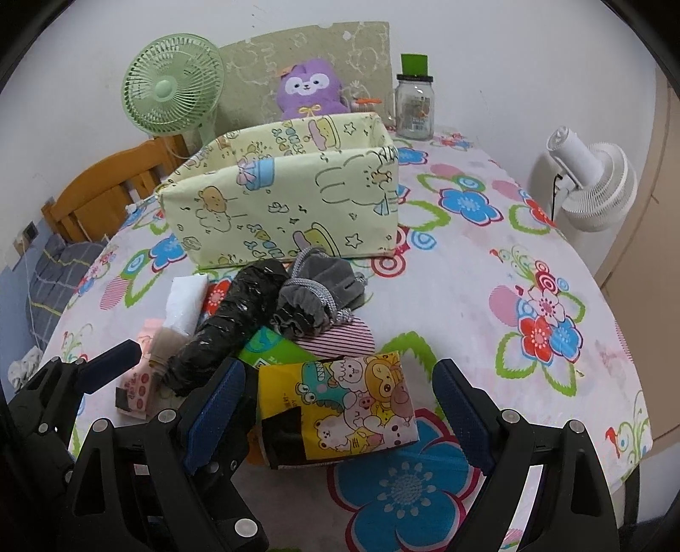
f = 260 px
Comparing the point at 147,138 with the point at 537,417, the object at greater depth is the point at 147,138.
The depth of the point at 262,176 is 160 mm.
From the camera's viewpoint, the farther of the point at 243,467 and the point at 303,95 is the point at 303,95.
